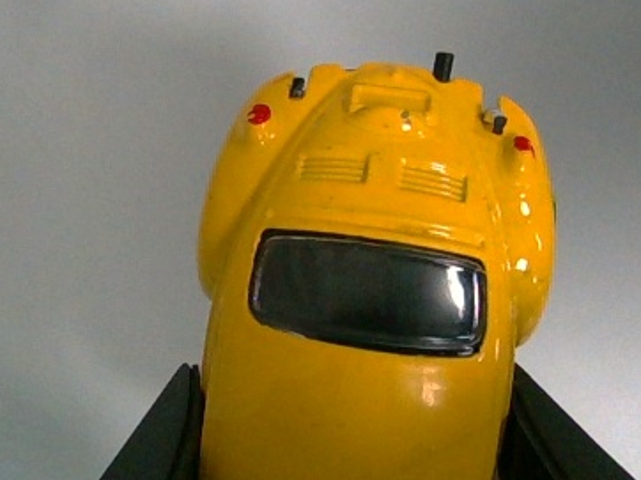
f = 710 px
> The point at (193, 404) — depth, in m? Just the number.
0.082
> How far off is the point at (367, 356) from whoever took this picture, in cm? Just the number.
7.6
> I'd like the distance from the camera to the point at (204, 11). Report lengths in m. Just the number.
0.206
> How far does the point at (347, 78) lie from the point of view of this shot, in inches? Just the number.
3.5
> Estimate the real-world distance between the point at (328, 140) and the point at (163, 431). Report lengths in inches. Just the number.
1.5
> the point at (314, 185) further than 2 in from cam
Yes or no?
Yes.
